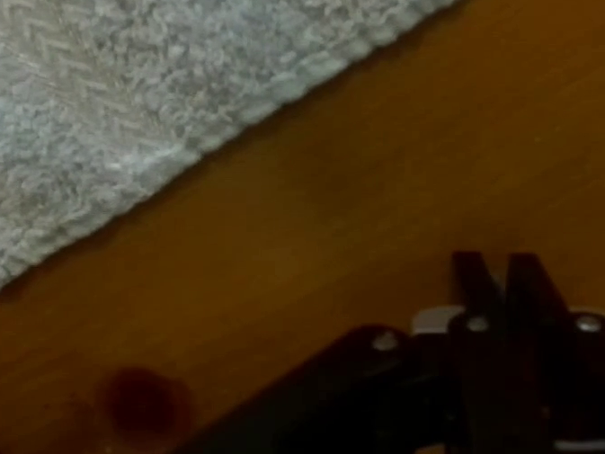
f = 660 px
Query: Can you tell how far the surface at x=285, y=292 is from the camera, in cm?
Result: 18.4 centimetres.
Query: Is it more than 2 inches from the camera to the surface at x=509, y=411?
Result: Yep.
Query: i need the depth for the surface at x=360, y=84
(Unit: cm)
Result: 15.7 centimetres.
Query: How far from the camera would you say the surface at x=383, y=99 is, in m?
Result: 0.158 metres.
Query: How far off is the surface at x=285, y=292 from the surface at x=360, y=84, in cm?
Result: 6.2 centimetres.
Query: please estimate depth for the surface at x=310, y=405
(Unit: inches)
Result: 4.1 inches.
